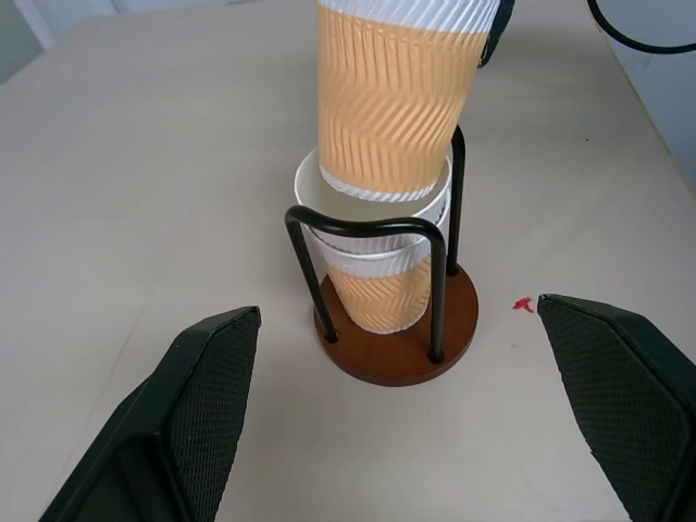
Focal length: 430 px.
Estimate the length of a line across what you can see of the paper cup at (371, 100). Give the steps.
Real span ≈ 5.2 cm
Endpoints: (319, 100), (463, 100)
Apparent span = 463 − 319 = 144 px
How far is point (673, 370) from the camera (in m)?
0.065
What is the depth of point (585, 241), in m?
0.286
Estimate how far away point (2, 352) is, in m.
0.299
